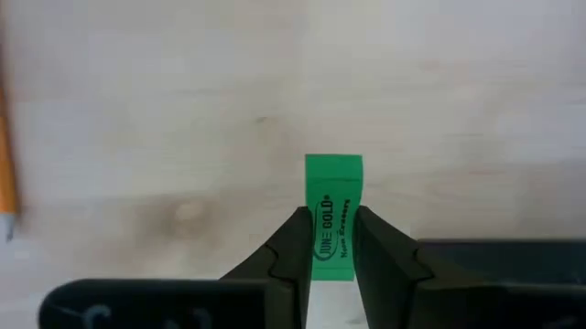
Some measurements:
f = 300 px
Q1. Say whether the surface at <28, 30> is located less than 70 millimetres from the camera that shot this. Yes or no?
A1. no

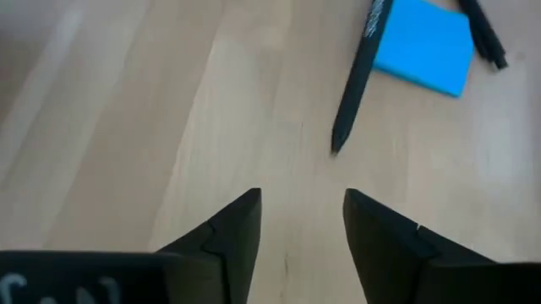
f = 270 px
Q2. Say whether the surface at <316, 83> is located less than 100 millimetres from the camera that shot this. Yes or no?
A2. no

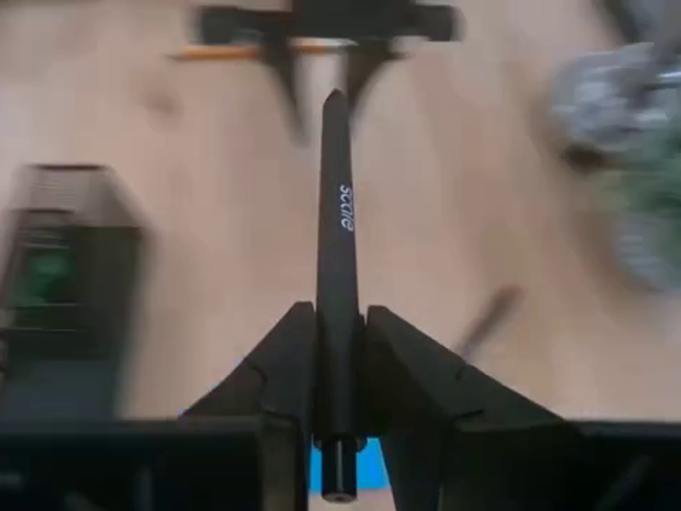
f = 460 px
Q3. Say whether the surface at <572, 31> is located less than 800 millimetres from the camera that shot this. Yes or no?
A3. yes

